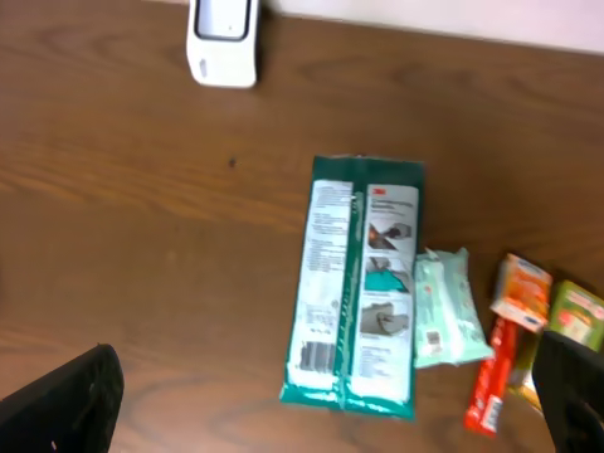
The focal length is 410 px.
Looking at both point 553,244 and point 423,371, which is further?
point 553,244

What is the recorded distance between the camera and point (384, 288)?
17.85 inches

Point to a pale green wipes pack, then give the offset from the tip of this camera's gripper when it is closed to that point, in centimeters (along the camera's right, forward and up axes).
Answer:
(447, 308), offset (15.7, 34.9, -5.6)

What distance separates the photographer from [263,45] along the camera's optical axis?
612mm

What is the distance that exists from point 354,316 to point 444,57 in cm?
41.3

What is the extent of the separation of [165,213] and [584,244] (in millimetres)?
526

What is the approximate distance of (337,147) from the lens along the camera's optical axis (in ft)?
1.796

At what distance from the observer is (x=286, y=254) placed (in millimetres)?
496

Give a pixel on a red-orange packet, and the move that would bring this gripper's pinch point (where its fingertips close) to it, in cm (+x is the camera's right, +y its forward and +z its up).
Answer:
(505, 340), offset (21.8, 34.0, -9.0)

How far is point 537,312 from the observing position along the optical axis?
1.367 ft

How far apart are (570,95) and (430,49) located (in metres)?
0.212

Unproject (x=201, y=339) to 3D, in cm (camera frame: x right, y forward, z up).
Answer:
(-11.2, 46.4, -12.7)

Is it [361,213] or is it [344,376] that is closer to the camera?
[344,376]

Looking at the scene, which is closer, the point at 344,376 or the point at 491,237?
the point at 344,376

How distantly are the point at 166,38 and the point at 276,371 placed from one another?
1.664 feet

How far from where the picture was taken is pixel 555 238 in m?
0.495

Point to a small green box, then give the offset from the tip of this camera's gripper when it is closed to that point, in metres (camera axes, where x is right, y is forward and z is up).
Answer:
(579,316), offset (0.292, 0.326, -0.062)

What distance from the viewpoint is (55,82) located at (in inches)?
23.45

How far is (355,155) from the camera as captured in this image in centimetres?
54.2

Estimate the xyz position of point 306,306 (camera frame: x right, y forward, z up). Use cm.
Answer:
(0.6, 46.5, -9.1)
